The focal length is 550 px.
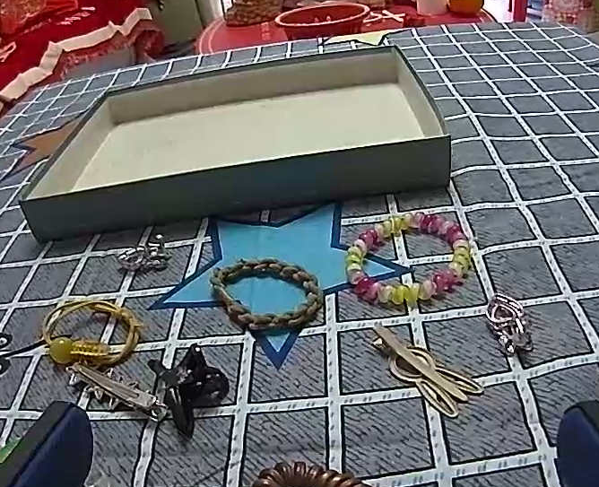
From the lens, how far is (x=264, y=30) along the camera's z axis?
1.254 metres

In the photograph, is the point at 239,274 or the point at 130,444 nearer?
the point at 130,444

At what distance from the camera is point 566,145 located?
36.7 cm

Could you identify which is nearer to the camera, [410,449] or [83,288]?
[410,449]

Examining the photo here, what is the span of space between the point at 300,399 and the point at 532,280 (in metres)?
0.131

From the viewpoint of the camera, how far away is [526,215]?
0.304m

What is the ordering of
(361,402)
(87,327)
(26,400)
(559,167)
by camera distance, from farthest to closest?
(559,167)
(87,327)
(26,400)
(361,402)

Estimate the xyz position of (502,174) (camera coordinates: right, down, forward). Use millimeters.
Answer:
(133, -46, 344)

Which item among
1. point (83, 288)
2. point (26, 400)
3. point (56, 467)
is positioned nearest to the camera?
point (56, 467)

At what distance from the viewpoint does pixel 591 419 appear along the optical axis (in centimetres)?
8.5

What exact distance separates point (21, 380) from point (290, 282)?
0.153 meters

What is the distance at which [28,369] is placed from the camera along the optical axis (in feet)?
0.857

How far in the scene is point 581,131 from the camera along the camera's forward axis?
0.382 meters

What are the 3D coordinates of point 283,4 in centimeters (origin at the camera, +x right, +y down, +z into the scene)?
(-4.5, -62.8, 136.2)

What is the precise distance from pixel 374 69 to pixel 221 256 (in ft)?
0.902

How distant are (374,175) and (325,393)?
0.509ft

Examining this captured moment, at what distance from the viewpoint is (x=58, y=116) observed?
0.603 metres

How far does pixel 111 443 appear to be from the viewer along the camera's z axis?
0.216 m

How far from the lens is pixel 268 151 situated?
41.3cm

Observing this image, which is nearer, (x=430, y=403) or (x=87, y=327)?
(x=430, y=403)

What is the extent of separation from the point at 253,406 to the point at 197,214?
0.161 metres

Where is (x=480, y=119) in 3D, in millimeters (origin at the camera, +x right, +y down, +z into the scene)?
(143, -99, 415)
